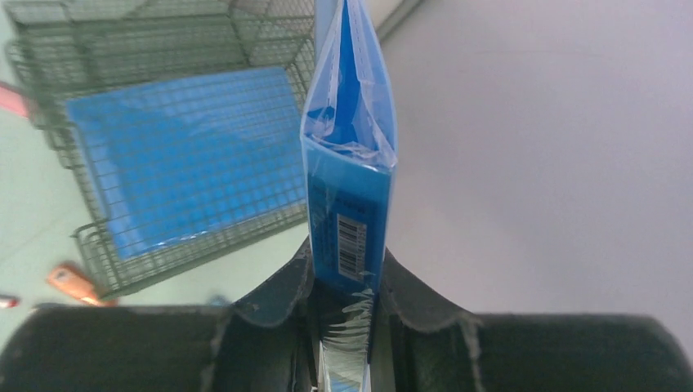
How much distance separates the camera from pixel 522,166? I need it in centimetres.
The depth is 36.8 centimetres.
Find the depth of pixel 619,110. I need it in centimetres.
Its depth is about 29.6 centimetres.
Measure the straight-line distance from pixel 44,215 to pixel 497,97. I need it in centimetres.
approx 58.6 centimetres
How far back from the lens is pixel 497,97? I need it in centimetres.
I'd estimate 41.2 centimetres.
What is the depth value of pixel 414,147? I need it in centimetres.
Estimated at 53.3 centimetres.
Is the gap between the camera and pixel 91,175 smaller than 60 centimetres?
yes
